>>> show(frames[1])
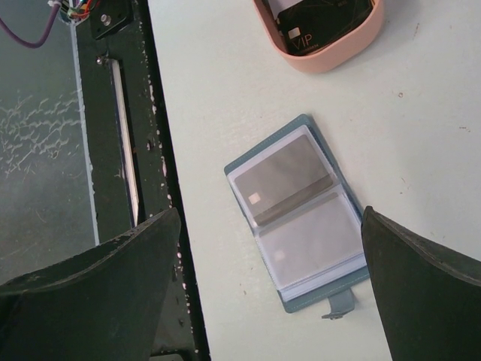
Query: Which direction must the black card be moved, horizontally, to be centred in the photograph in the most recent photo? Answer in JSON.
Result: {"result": "left"}
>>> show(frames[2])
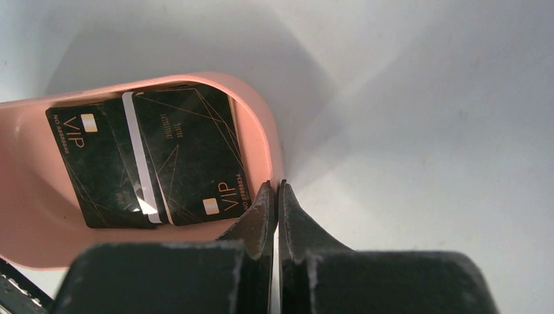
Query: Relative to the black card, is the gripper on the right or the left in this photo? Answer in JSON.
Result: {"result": "right"}
